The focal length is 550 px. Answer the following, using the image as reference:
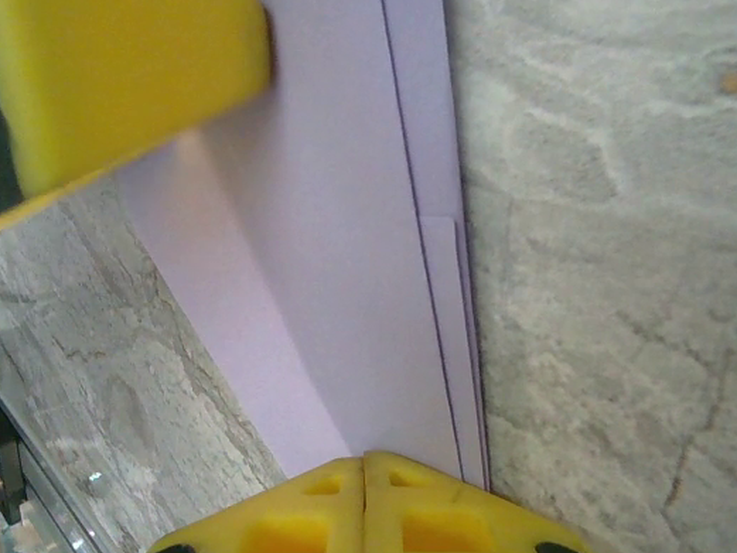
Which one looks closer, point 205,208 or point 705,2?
point 705,2

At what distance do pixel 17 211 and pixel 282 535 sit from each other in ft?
0.18

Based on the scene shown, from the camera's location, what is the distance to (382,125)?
0.07 meters

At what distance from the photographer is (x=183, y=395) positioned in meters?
0.14

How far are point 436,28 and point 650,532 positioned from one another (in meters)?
0.07

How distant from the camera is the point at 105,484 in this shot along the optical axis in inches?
7.89

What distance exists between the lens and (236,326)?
0.11 meters

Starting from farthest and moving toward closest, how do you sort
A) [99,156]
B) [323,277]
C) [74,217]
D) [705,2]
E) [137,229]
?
[74,217], [137,229], [323,277], [99,156], [705,2]

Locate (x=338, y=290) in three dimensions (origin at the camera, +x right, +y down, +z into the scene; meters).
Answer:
(-0.005, 0.002, 0.088)

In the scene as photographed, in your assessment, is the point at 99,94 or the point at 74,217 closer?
the point at 99,94

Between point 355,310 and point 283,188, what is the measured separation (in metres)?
0.02

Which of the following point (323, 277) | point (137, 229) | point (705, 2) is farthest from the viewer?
point (137, 229)

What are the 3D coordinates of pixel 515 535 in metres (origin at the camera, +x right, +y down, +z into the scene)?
(0.017, 0.031, 0.066)

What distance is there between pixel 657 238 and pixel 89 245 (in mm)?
148

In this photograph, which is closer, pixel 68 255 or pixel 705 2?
pixel 705 2

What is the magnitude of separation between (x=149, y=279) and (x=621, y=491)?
112 millimetres

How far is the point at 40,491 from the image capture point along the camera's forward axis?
0.28 m

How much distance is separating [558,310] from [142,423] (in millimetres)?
137

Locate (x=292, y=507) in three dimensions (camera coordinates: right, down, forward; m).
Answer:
(-0.010, 0.031, 0.073)

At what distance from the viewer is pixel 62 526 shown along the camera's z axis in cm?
26.6

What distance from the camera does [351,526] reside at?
6.8cm

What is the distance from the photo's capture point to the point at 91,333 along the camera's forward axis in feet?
0.56

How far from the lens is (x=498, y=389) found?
7.4cm
